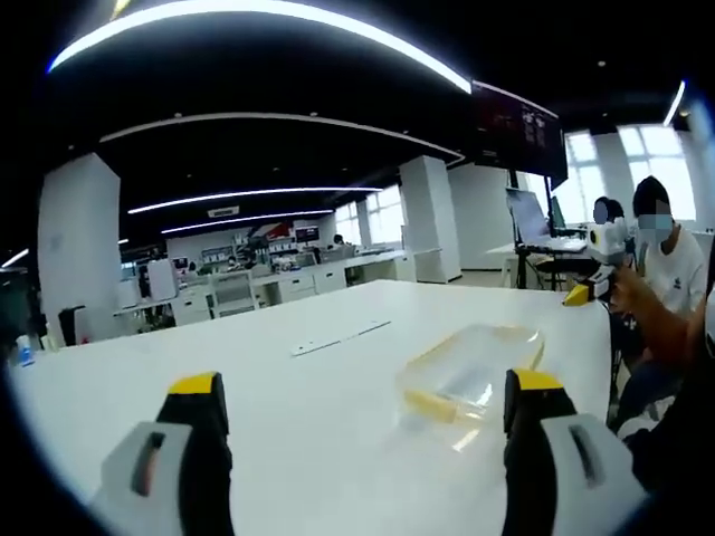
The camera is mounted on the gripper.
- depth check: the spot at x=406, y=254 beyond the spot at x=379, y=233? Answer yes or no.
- No.
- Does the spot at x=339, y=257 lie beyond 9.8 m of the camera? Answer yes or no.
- No.
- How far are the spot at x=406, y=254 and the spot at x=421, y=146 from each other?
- ~2.34 m.
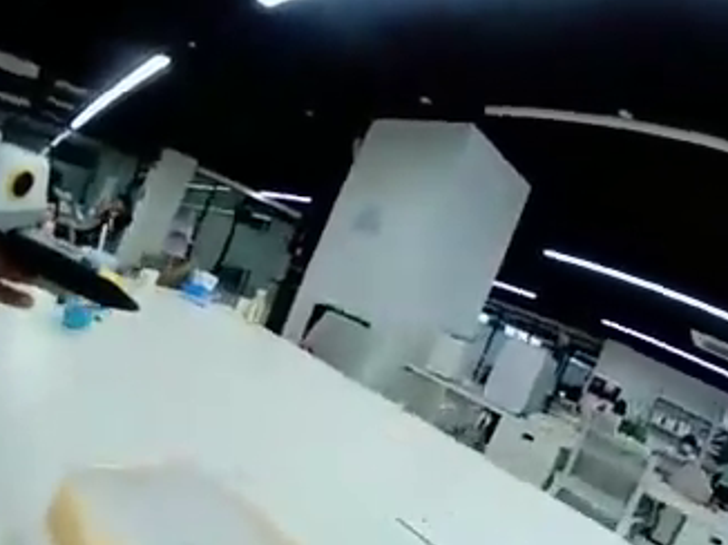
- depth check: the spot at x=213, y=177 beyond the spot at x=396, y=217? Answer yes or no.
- Yes.
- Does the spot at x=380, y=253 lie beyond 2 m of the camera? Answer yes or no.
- Yes.
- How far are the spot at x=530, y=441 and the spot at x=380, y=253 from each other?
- ~1.73 m.
